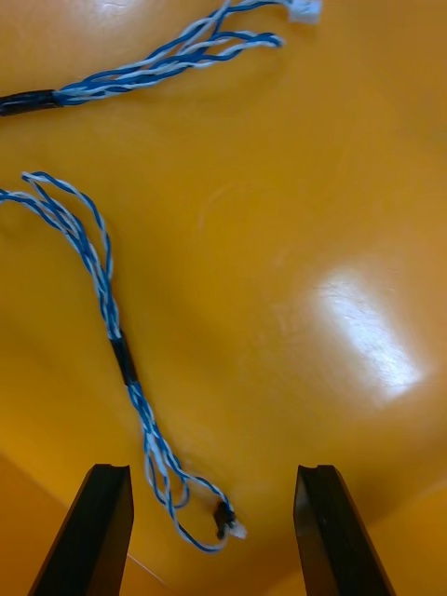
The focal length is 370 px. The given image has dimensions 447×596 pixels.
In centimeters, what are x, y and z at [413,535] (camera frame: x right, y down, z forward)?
(8.8, 10.6, 16.2)

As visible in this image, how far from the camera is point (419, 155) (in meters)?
0.126

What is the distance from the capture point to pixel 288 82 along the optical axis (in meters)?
0.116

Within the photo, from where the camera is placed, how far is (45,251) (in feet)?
0.414

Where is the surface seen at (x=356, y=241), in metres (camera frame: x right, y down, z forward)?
(0.051, -0.020, 0.133)

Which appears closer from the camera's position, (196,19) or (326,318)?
(196,19)

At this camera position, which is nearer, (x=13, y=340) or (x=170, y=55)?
(x=170, y=55)

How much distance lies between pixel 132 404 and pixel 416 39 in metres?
0.160

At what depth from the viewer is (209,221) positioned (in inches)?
5.01

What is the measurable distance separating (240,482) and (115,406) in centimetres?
6.6

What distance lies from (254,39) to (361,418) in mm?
147

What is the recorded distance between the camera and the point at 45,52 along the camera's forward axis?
0.357 feet

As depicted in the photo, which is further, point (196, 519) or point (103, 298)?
point (196, 519)

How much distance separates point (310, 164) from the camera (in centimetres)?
12.4

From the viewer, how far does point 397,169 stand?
12.7cm

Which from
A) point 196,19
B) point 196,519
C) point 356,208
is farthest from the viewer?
point 196,519

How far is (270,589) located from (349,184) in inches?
7.61

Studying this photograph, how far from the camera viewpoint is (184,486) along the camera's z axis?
0.159m

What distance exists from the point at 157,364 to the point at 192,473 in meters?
0.054

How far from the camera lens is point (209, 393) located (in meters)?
0.147

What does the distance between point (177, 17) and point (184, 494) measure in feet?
0.583

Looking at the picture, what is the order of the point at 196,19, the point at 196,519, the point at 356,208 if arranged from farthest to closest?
1. the point at 196,519
2. the point at 356,208
3. the point at 196,19

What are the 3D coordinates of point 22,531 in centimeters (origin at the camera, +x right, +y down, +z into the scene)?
(-7.3, 8.8, 13.8)
